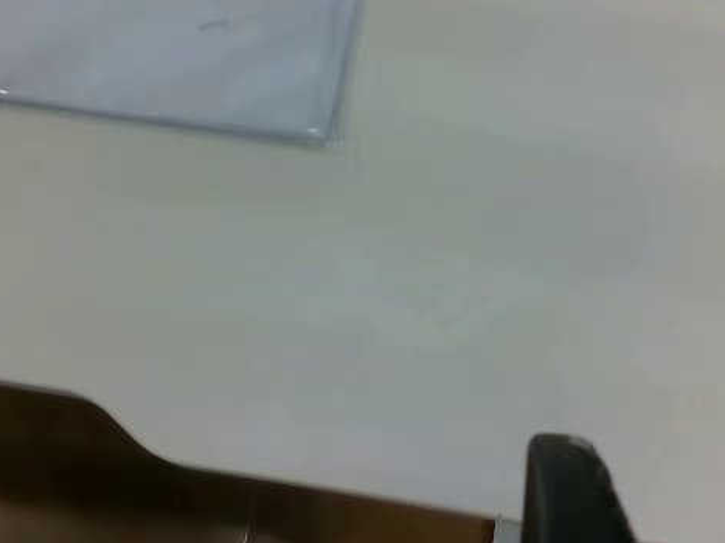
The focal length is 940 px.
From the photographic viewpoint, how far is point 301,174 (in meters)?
0.491

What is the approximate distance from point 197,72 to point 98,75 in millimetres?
54

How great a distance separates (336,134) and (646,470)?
226 mm

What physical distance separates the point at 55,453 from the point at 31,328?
35.55 inches

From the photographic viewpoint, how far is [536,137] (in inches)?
19.55

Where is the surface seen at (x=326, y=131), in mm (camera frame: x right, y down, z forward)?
(-19, -75, 497)

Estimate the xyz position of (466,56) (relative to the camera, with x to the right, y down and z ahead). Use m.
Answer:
(0.056, -0.117, 0.511)

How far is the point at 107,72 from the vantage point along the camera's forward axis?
50.8cm

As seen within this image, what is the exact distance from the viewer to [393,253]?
1.569ft

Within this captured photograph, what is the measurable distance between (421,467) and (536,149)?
0.175m

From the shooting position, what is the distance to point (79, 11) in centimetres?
51.8

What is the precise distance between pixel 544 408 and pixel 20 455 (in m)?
1.031

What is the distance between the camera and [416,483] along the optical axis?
44.6cm

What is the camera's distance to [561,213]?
1.590 feet

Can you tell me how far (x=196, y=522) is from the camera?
1.278 m

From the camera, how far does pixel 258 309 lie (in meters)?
0.470

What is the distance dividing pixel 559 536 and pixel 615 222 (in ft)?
1.329

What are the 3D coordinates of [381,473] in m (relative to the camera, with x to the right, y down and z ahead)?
(0.009, 0.095, 0.447)
